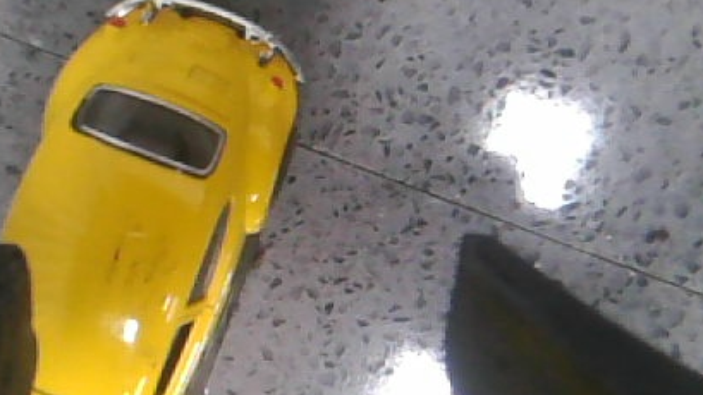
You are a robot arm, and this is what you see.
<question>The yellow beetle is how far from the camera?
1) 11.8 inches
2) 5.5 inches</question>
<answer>2)</answer>
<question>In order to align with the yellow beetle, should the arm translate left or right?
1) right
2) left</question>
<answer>2)</answer>
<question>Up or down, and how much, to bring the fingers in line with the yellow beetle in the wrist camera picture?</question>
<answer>0.5 inches up.</answer>
